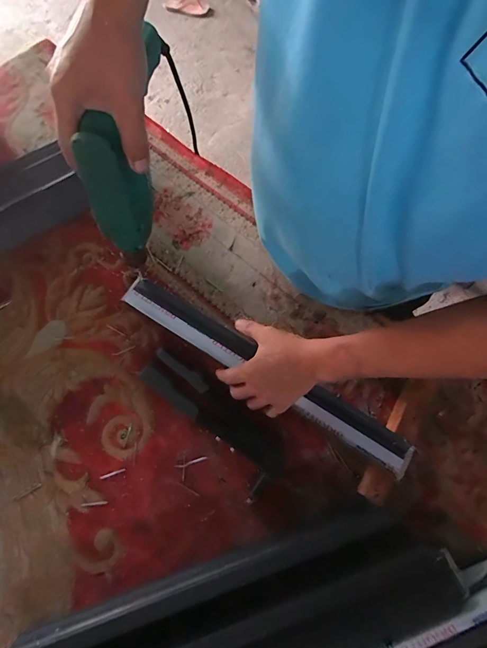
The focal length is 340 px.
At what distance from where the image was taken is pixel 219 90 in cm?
179.0

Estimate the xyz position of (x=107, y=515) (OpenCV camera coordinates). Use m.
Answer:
(-0.187, 0.265, 0.471)

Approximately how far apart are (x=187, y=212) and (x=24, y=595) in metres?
0.603

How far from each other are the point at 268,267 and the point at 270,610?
467mm

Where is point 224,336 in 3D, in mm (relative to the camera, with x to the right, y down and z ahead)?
(-31, 20, 556)

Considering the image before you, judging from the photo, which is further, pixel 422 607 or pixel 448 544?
pixel 448 544

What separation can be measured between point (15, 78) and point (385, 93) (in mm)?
806

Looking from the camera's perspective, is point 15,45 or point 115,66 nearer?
point 115,66

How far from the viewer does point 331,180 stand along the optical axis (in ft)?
0.941

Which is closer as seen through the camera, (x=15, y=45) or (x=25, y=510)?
(x=25, y=510)

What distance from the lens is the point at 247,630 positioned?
40.3 cm

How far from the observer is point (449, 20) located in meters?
0.162

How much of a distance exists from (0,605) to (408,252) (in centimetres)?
63.3

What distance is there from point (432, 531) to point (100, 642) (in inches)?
17.56

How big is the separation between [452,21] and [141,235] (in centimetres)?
34.1

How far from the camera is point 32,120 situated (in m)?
0.660

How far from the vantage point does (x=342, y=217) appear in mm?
307

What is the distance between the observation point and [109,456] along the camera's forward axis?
1.627ft

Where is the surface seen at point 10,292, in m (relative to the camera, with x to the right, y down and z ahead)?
(-0.379, -0.052, 0.554)

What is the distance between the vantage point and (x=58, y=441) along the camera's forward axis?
49.8 cm

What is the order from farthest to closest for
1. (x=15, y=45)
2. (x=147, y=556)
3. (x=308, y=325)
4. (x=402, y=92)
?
(x=15, y=45) > (x=308, y=325) > (x=147, y=556) > (x=402, y=92)

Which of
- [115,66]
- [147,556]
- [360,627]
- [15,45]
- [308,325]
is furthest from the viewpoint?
[15,45]

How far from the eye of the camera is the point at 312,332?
55.7cm
